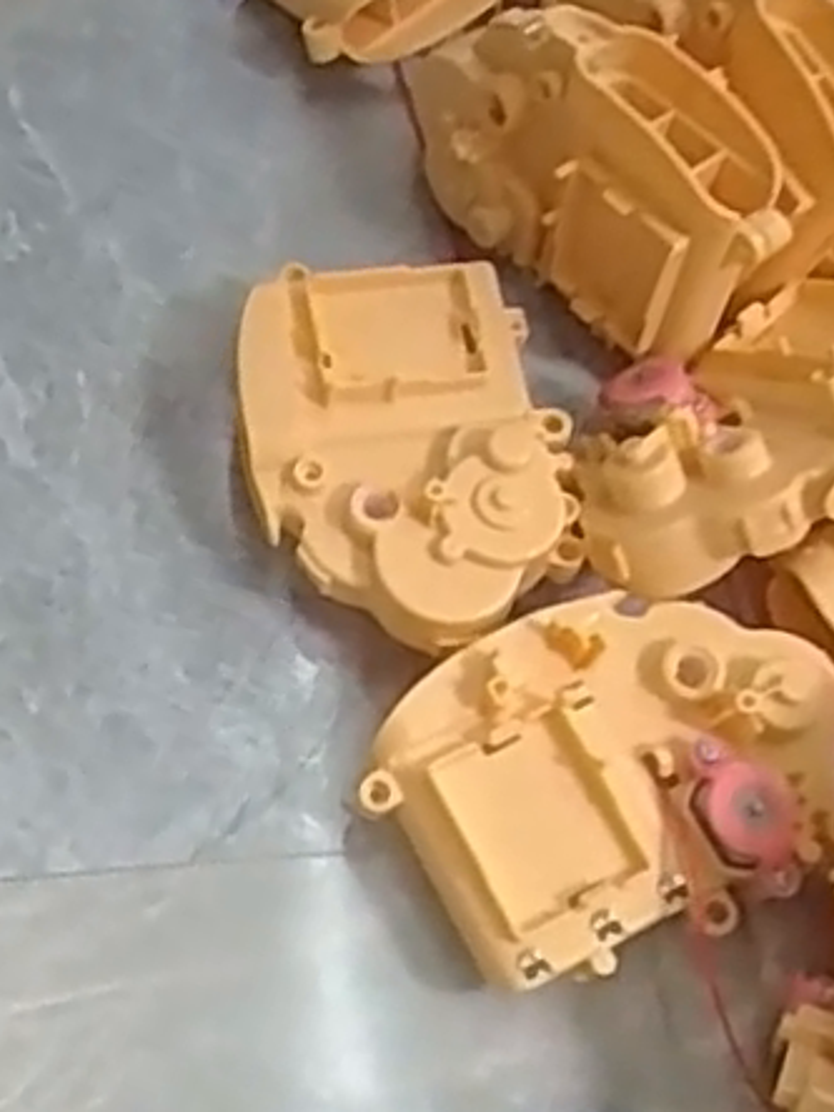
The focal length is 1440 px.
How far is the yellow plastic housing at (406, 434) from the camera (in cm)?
34.4
